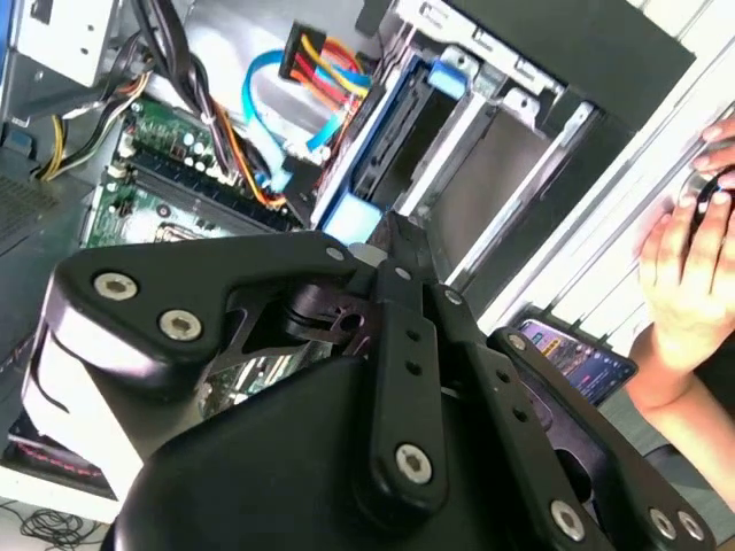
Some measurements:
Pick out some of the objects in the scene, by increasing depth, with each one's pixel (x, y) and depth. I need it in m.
1. green circuit board: [173, 134]; 0.350 m
2. green circuit board: [122, 212]; 0.375 m
3. smartphone: [596, 372]; 0.494 m
4. black coiled cable: [66, 532]; 1.879 m

